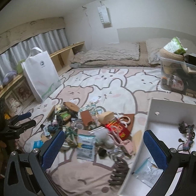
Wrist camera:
Guess how far the surface at (72, 151) is from the lens. Use cm. 31.7
camera to the container at pixel (176, 128) distance pls
Use cm. 25.5
Find out if the surface at (108, 126) is farther than 50 cm from the camera
Return a boolean. false
How far is the surface at (162, 100) beyond the surface at (130, 171) as seen from the camera? Use cm. 12.7
I want to know how far the surface at (123, 143) is from the camera. Use cm. 27.1
Let me know the depth of the surface at (85, 176). Use cm. 22.6
What's the camera depth reading for the surface at (80, 159)? Use cm. 28.3
